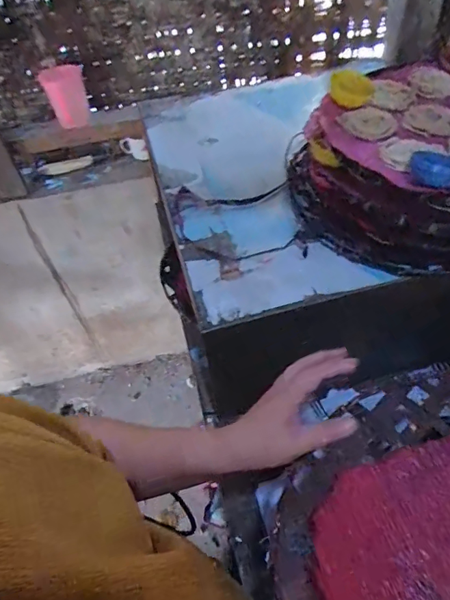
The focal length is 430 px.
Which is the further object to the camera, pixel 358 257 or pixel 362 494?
pixel 358 257

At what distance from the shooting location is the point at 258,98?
2.765 feet

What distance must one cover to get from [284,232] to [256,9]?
689 mm

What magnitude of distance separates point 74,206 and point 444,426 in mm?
955

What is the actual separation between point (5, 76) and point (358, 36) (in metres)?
0.84

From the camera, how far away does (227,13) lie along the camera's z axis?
0.98 meters

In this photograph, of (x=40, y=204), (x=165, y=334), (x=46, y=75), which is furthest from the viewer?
(x=165, y=334)

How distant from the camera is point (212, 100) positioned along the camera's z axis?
802 mm

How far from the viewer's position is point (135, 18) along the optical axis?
3.035 ft

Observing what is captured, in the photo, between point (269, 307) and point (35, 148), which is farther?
point (35, 148)

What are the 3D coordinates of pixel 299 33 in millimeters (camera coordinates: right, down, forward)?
(174, -620, 1007)

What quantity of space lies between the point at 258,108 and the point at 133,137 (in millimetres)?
340

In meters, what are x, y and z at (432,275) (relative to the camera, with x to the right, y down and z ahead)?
(0.245, -0.029, 0.511)

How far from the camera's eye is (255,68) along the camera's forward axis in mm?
1032

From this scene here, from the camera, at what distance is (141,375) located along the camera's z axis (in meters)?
1.60

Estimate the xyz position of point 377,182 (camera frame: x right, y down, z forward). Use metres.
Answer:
(0.169, -0.130, 0.480)

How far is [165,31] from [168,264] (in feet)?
1.72

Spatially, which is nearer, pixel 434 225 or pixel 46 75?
pixel 434 225

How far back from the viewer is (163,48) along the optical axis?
3.307ft

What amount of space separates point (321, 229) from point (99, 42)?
2.593ft

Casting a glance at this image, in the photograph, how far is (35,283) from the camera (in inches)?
48.45

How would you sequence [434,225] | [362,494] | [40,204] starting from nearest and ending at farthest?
[362,494] → [434,225] → [40,204]

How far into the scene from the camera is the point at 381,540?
361 millimetres
